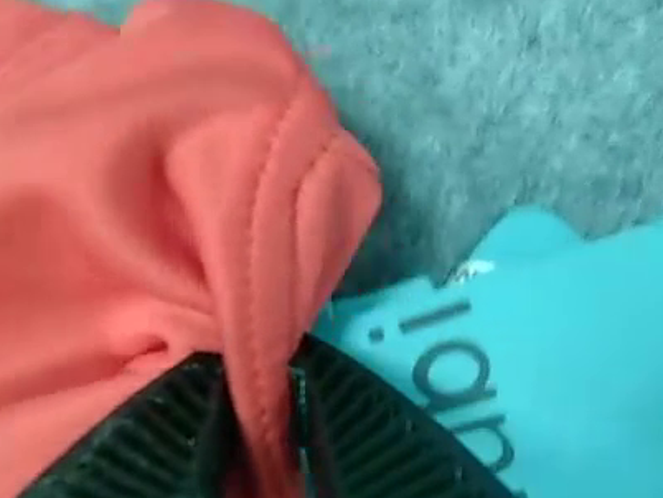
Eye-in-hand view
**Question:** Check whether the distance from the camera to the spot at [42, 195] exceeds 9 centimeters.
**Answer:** yes

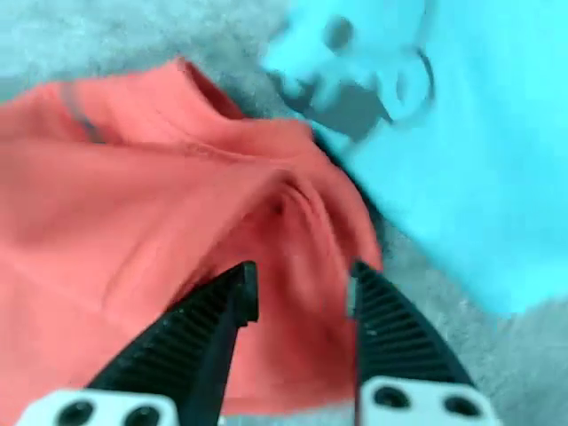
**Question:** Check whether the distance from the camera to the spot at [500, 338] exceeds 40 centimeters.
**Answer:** no

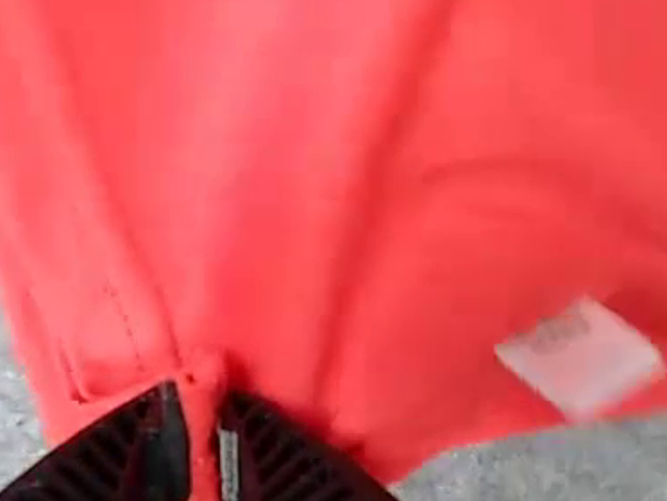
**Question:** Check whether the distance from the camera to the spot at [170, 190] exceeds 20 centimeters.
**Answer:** no

